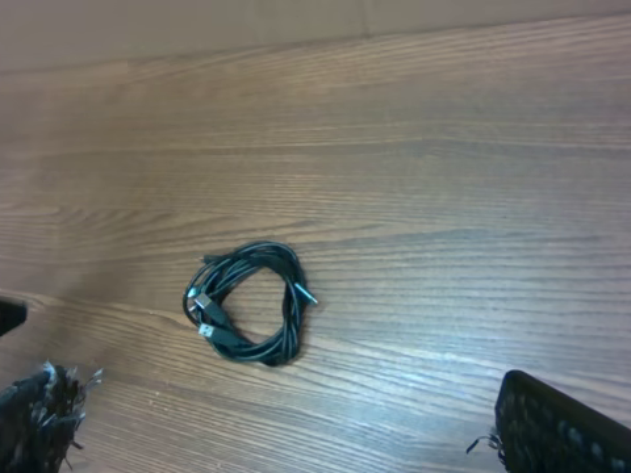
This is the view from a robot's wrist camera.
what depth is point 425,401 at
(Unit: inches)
14.7 inches
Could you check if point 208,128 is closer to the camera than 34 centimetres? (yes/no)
No
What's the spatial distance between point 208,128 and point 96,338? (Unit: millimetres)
294 millimetres
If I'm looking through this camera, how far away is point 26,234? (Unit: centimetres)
56.8 centimetres
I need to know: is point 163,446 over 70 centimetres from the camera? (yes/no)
No
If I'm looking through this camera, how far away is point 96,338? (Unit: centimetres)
47.9 centimetres
